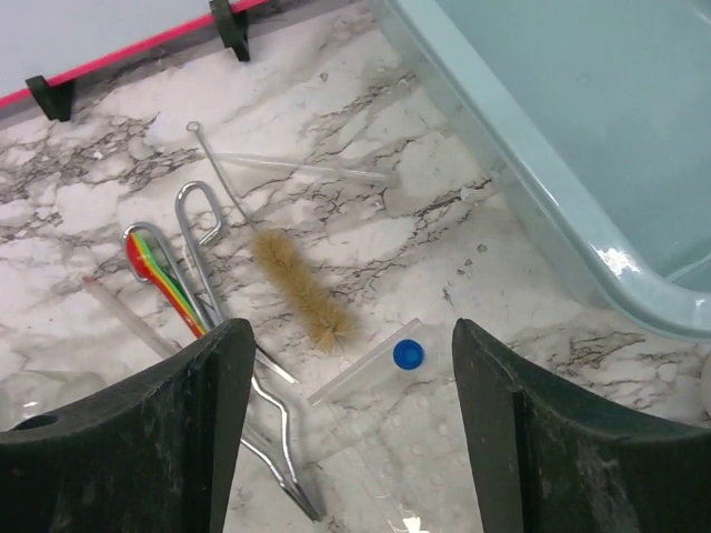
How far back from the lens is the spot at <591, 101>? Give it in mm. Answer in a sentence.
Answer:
The camera is separated from the spot at <591, 101> by 291 millimetres.
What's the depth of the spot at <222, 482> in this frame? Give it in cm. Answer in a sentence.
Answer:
From where the picture was taken, the spot at <222, 482> is about 11.9 centimetres away.
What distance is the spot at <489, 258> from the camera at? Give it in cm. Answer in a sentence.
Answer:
The estimated depth of the spot at <489, 258> from the camera is 28.9 centimetres.
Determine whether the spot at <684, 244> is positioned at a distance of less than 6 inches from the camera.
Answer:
no
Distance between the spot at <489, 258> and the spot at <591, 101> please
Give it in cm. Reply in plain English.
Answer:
Straight-line distance, the spot at <489, 258> to the spot at <591, 101>: 11.6 centimetres.
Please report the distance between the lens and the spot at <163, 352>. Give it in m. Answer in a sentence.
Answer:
From where the picture was taken, the spot at <163, 352> is about 0.322 metres away.
